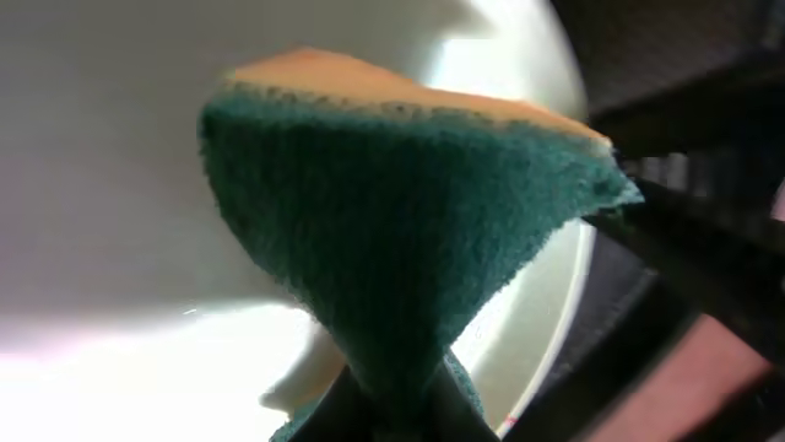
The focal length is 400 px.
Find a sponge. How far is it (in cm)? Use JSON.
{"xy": [406, 221], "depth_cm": 6.3}
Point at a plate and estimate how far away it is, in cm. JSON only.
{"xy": [98, 184], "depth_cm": 7.9}
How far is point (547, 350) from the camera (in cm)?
15.3
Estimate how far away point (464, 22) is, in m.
0.101
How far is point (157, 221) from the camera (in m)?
0.084
